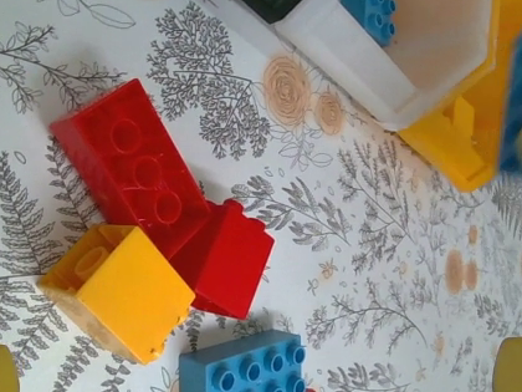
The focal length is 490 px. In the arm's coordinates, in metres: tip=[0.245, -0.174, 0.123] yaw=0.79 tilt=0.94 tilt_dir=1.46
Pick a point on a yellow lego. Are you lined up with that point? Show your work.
Yellow lego: pixel (123, 294)
Where the gripper would land if lowered vertically: (25, 303)
Offset right in the picture ≈ 0.020 m
Offset up in the picture ≈ 0.004 m
Picture right, in the arm's axes = (cos(yaw), sin(yaw)) = (cos(0.79), sin(0.79)) = (0.704, 0.710)
Picture up, in the arm's axes = (-sin(yaw), cos(yaw)) = (-0.710, 0.704)
Move = offset right × picture right + offset up × picture up = 0.020 × (0.704, 0.710) + 0.004 × (-0.710, 0.704) = (0.011, 0.017) m
New position = tip + move = (0.245, -0.174) + (0.011, 0.017) = (0.256, -0.157) m
Length of the move = √(0.011² + 0.017²) = 0.02025 m
Lined up (within 0.02 m)? 0.02025 ≥ 0.02, so no
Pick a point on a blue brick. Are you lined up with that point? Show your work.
Blue brick: pixel (234, 381)
Where the gripper would land if lowered vertically: (25, 303)
Offset right in the picture ≈ 0.080 m
Offset up in the picture ≈ -0.041 m
Picture right, in the arm's axes = (cos(yaw), sin(yaw)) = (cos(0.79), sin(0.79)) = (0.704, 0.710)
Picture up, in the arm's axes = (-sin(yaw), cos(yaw)) = (-0.710, 0.704)
Move = offset right × picture right + offset up × picture up = 0.080 × (0.704, 0.710) + (-0.041) × (-0.710, 0.704) = (0.085, 0.028) m
New position = tip + move = (0.245, -0.174) + (0.085, 0.028) = (0.330, -0.146) m
Length of the move = √(0.085² + 0.028²) = 0.089 m
Lined up (within 0.02 m)? 0.089 ≥ 0.02, so no
